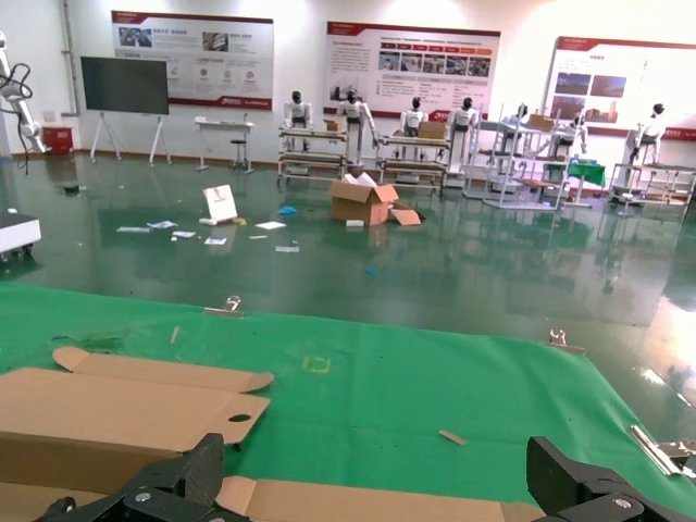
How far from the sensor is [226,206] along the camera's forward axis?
4.21 metres

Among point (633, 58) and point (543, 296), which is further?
point (633, 58)

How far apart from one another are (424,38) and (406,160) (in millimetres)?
1488

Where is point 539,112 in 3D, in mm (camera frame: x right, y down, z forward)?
(2355, -1880, 5255)

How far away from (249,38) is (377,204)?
3.16 metres

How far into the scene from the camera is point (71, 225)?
379.6 centimetres

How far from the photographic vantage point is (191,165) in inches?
251.52

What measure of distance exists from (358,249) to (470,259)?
95.9cm

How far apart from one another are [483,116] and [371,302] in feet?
12.31

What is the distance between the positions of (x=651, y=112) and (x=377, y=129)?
3.29 metres

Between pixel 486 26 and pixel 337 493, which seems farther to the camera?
pixel 486 26

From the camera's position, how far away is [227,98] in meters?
5.90

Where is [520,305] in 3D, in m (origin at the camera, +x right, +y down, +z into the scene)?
(1.142, 0.277, 2.855)

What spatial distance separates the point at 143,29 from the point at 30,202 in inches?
113.39

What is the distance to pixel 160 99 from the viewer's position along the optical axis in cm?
597.9

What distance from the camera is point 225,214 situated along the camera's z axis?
13.762 feet

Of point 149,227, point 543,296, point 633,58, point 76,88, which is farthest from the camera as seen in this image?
point 76,88

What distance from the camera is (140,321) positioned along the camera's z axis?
0.72 metres

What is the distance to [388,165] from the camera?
5.59m

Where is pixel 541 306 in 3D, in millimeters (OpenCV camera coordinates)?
(1281, 284, 2852)

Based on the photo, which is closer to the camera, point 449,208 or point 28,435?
point 28,435

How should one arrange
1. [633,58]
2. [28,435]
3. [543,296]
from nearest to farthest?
[28,435] → [543,296] → [633,58]

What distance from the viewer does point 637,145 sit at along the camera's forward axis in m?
5.04
